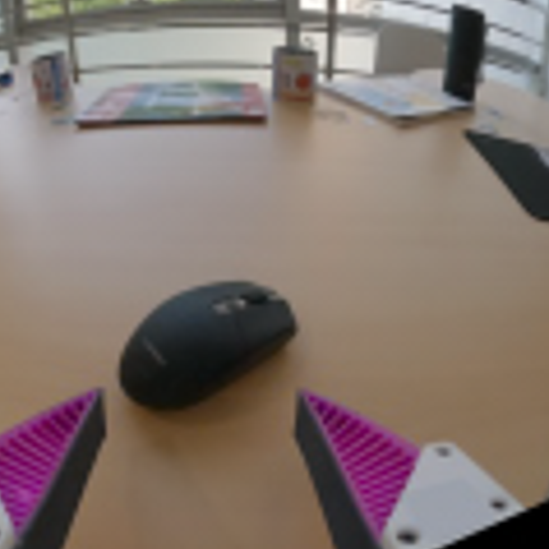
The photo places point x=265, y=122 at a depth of 0.530 m.
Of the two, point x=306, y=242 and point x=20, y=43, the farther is point x=20, y=43.
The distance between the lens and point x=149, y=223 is 0.337 m.
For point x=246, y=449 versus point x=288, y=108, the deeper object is point x=288, y=108.
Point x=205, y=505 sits 0.172 m from the camera.
